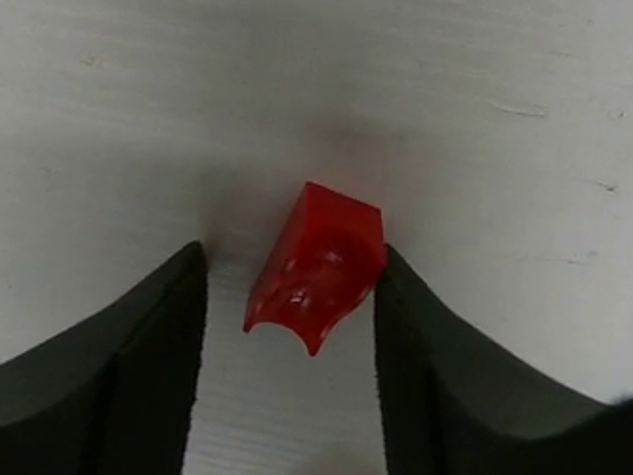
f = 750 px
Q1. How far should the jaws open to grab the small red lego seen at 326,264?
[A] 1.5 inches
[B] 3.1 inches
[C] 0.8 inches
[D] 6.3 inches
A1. [C]

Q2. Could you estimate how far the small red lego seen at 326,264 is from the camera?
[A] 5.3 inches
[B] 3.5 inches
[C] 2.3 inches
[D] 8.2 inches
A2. [A]

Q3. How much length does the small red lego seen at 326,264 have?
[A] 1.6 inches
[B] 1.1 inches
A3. [B]

